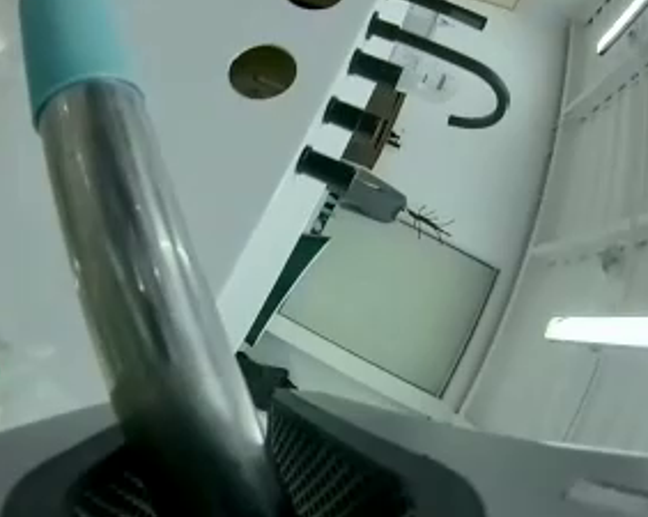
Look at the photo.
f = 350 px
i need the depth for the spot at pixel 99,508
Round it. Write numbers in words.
Six centimetres.
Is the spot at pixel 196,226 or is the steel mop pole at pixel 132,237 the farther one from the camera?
The spot at pixel 196,226.
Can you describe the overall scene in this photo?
The view is tilted and shows a white indoor room with bright ceiling lights and a large pale board on the wall. A shiny pole with a teal upper part is in the foreground, between dark gripper fingers. Behind it is a pale surface with round holes and a row of black fittings along its edge, one of them holding a hook-shaped dark piece.
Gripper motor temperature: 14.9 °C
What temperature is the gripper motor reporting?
14.9 °C
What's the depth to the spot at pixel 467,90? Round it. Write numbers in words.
Four hundred seven centimetres.
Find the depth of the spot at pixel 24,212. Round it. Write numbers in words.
Forty-two centimetres.
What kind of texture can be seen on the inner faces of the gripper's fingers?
They have a dark, ridged, grid-like texture.
